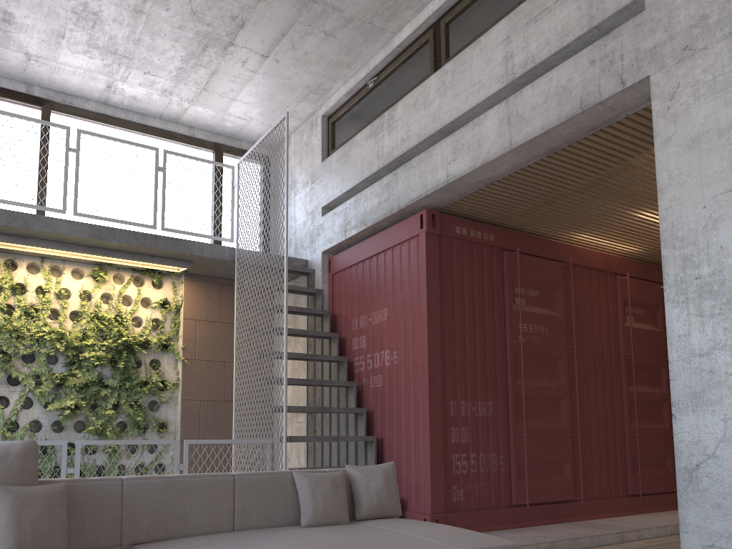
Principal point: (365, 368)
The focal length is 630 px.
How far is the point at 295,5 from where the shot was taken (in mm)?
5993

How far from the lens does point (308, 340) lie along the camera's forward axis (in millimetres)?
7730

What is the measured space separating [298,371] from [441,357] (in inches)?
98.3

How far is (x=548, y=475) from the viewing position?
659 cm

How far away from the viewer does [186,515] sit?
11.4 feet

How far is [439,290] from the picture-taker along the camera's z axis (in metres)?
6.06

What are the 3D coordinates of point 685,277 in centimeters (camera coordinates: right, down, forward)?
(187, -54, 368)

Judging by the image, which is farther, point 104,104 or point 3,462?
point 104,104

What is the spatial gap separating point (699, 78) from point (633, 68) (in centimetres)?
50

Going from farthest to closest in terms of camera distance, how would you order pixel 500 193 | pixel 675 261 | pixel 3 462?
pixel 500 193 → pixel 675 261 → pixel 3 462

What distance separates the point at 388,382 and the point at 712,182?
3.56 meters

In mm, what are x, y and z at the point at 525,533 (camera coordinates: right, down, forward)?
(1503, 1550, 5898)

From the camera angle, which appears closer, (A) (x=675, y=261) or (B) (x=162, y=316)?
(A) (x=675, y=261)

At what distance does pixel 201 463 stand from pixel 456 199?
435 cm

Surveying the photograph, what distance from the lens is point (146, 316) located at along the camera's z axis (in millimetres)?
7668

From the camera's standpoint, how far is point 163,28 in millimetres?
6306

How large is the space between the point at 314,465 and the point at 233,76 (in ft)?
15.0

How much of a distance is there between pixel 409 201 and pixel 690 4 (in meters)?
2.83

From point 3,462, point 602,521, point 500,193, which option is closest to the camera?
point 3,462

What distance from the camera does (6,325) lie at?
22.2 ft

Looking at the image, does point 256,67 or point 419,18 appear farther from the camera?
point 256,67

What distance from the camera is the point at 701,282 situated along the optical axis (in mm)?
3593

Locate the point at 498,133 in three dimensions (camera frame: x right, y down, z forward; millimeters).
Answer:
(1074, -1909, 5079)
